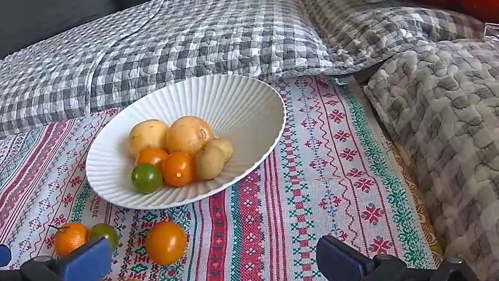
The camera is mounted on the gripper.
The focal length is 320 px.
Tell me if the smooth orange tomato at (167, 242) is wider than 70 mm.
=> no
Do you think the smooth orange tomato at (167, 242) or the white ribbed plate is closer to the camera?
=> In the comparison between the smooth orange tomato at (167, 242) and the white ribbed plate, the closer to the camera is the smooth orange tomato.
